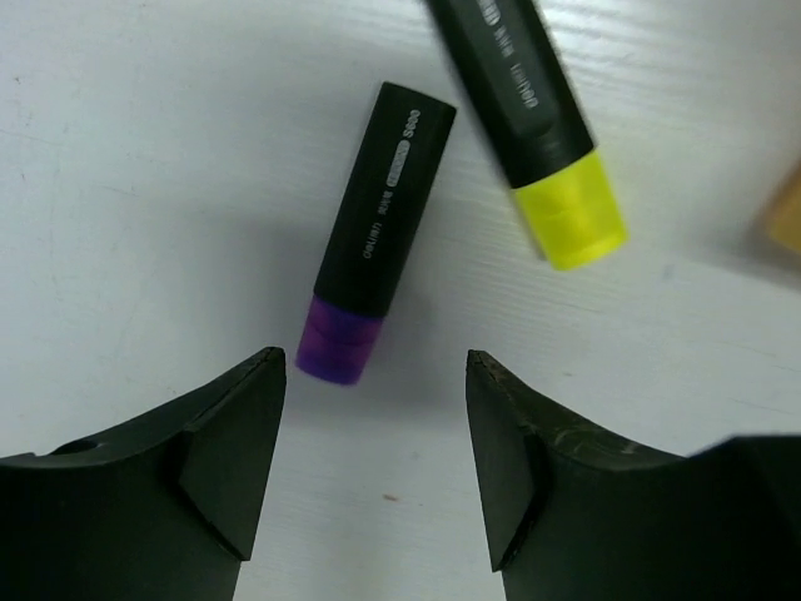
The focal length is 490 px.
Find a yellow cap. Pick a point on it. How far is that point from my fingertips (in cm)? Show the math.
Where the fingertips would meet: at (373, 360), depth: about 14.9 cm
Yellow cap: at (571, 212), depth: about 14.7 cm
Forward = object depth - fingertip depth = 14.7 - 14.9 = -0.2 cm
Right of the fingertips: about 6.0 cm
Down from the fingertips: about -4.5 cm
Total distance = sqrt(forward^2 + right^2 + down^2) = sqrt((-0.2)^2 + 6.0^2 + (-4.5)^2) = 7.5 cm
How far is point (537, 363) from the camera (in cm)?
19.2
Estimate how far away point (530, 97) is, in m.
0.135
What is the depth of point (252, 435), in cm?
11.6
